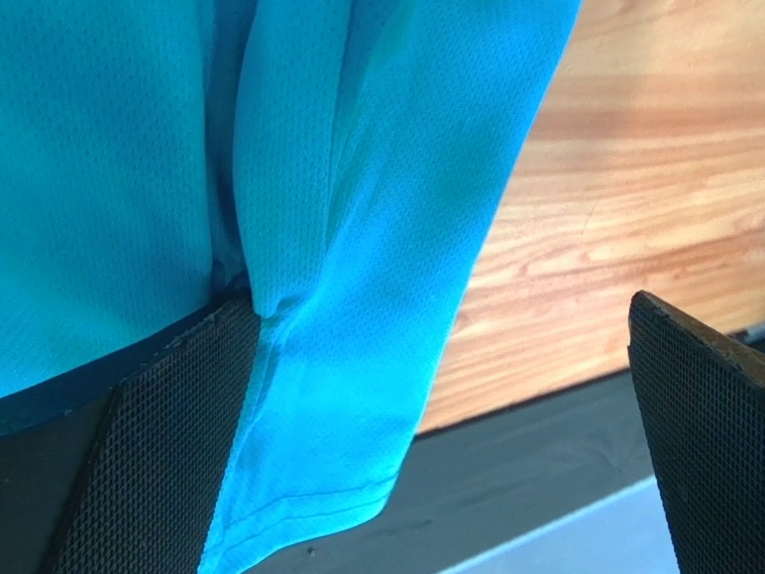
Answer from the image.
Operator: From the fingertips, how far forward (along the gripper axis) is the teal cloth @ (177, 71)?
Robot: around 0.9cm
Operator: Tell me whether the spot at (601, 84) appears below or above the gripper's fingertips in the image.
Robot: above
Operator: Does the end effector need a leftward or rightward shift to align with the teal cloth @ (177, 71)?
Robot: left
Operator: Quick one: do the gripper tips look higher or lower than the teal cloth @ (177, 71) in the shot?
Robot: lower
